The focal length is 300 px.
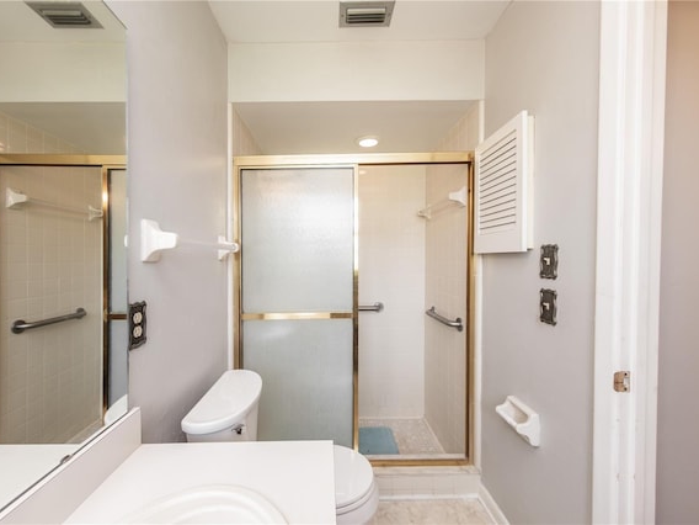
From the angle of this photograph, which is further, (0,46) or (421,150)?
(421,150)

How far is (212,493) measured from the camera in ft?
2.22

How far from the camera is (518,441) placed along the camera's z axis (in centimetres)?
126

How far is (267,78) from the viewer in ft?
5.52

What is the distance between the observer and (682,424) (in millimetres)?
881

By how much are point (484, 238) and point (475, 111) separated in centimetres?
77

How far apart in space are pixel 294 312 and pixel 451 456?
48.5 inches

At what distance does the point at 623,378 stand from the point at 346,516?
3.45ft

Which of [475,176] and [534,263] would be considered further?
[475,176]

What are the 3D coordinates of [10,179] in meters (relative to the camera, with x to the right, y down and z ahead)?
(-0.61, -0.15, 0.57)

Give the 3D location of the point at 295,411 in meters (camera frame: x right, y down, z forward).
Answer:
(-0.31, 0.86, 1.76)

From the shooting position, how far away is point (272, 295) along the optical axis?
5.70 ft

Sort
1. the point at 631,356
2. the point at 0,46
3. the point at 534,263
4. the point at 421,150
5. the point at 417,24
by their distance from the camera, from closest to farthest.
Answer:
the point at 0,46 < the point at 631,356 < the point at 534,263 < the point at 417,24 < the point at 421,150

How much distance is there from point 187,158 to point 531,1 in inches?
59.7

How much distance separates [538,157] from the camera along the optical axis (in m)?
1.12

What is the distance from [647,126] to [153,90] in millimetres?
1454

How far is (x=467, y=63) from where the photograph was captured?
5.33 ft

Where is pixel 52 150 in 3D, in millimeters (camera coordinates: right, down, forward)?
(-622, -234, 652)

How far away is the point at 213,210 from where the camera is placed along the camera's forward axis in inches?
58.3

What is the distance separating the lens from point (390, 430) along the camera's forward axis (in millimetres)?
2423

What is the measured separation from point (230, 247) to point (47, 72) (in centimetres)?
90

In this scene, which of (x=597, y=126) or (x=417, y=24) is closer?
(x=597, y=126)

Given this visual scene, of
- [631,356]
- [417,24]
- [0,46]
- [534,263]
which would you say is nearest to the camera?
[0,46]
